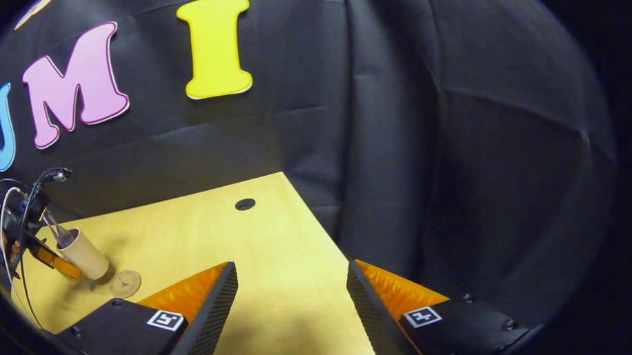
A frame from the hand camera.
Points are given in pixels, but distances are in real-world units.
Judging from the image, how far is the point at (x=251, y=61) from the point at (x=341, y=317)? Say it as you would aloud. fifty-nine centimetres
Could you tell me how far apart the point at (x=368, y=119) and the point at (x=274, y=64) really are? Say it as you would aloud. twenty-eight centimetres
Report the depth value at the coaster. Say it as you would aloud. twenty-six centimetres
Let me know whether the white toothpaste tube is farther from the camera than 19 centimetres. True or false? not found
